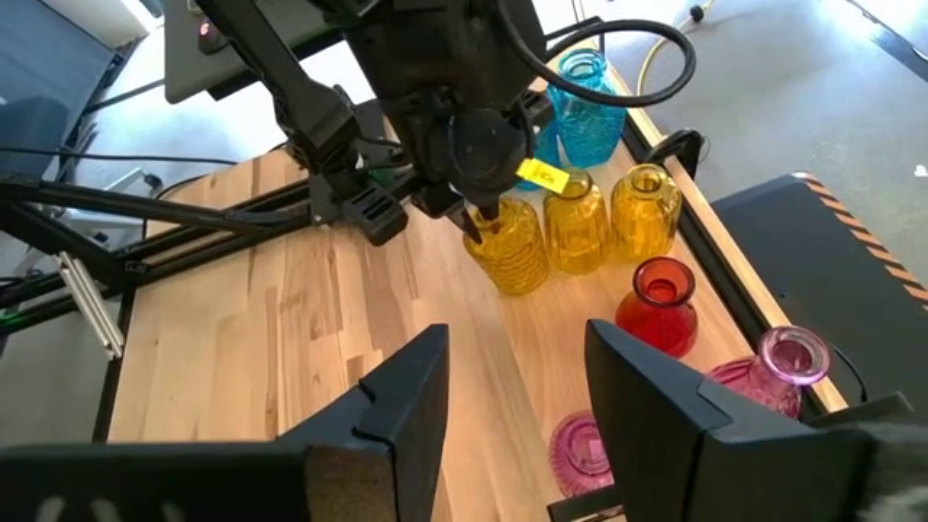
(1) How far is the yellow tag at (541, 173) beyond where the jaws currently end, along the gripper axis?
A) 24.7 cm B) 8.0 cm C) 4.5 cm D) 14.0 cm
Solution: A
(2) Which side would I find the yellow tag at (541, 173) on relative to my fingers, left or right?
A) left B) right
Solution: B
